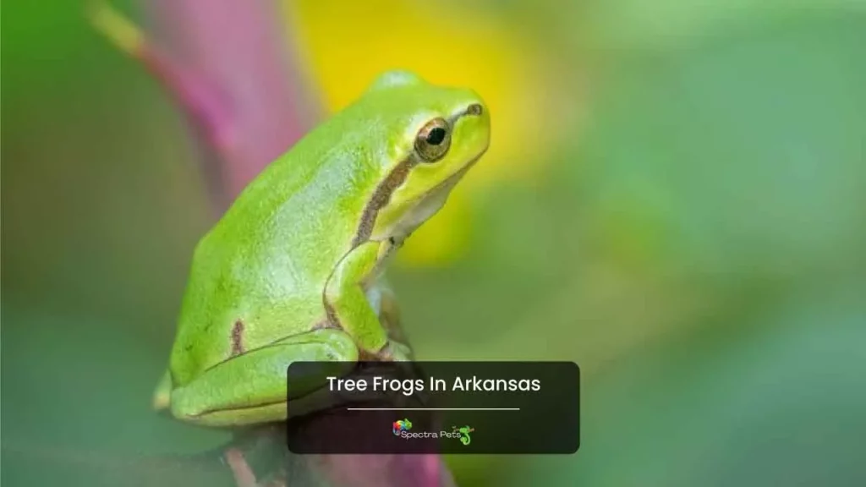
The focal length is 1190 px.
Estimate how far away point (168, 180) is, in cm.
13.7
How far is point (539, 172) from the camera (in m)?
0.137
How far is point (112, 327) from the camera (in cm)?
13.2
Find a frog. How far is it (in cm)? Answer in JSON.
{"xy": [317, 251], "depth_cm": 10.5}
